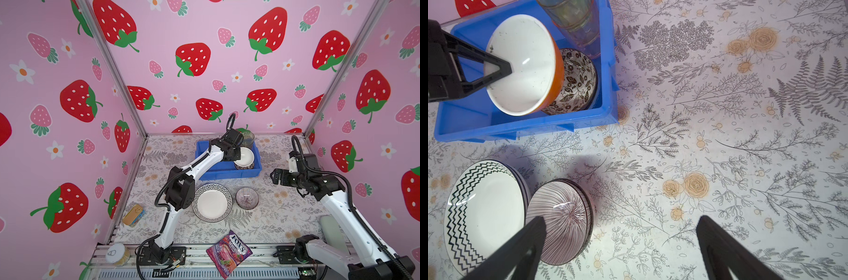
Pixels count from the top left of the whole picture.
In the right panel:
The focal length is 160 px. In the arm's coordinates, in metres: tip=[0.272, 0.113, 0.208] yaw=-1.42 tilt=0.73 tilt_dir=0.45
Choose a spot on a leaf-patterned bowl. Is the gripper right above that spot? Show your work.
Leaf-patterned bowl: at (579, 80)
Where the gripper would land: (648, 191)
Gap right in the picture ≈ -0.124 m
Gap up in the picture ≈ 0.202 m
Picture right, in the arm's axes = (cos(yaw), sin(yaw)) = (cos(-1.42), sin(-1.42)) = (0.150, -0.989)
Picture up, in the arm's axes = (-sin(yaw), cos(yaw)) = (0.989, 0.150)
Move = gap right × picture right + gap up × picture up = -0.124 × (0.150, -0.989) + 0.202 × (0.989, 0.150) = (0.181, 0.153) m
New position = tip + move = (0.272, 0.113) + (0.181, 0.153) = (0.453, 0.266) m
Length of the move = √(0.181² + 0.153²) = 0.237 m
Lined up (within 0.02 m)? 0.237 ≥ 0.02, so no
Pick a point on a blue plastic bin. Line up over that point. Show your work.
Blue plastic bin: at (497, 128)
Where the gripper would land: (648, 191)
Gap right in the picture ≈ -0.240 m
Gap up in the picture ≈ 0.100 m
Picture right, in the arm's axes = (cos(yaw), sin(yaw)) = (cos(-1.42), sin(-1.42)) = (0.150, -0.989)
Picture up, in the arm's axes = (-sin(yaw), cos(yaw)) = (0.989, 0.150)
Move = gap right × picture right + gap up × picture up = -0.240 × (0.150, -0.989) + 0.100 × (0.989, 0.150) = (0.063, 0.252) m
New position = tip + move = (0.272, 0.113) + (0.063, 0.252) = (0.335, 0.365) m
Length of the move = √(0.063² + 0.252²) = 0.260 m
Lined up before the move (within 0.02 m)? 0.260 ≥ 0.02, so no
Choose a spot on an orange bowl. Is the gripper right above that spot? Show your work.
Orange bowl: at (526, 66)
Where the gripper would land: (648, 191)
Gap right in the picture ≈ -0.167 m
Gap up in the picture ≈ 0.183 m
Picture right, in the arm's axes = (cos(yaw), sin(yaw)) = (cos(-1.42), sin(-1.42)) = (0.150, -0.989)
Picture up, in the arm's axes = (-sin(yaw), cos(yaw)) = (0.989, 0.150)
Move = gap right × picture right + gap up × picture up = -0.167 × (0.150, -0.989) + 0.183 × (0.989, 0.150) = (0.156, 0.193) m
New position = tip + move = (0.272, 0.113) + (0.156, 0.193) = (0.428, 0.306) m
Length of the move = √(0.156² + 0.193²) = 0.248 m
Lined up (within 0.02 m)? 0.248 ≥ 0.02, so no
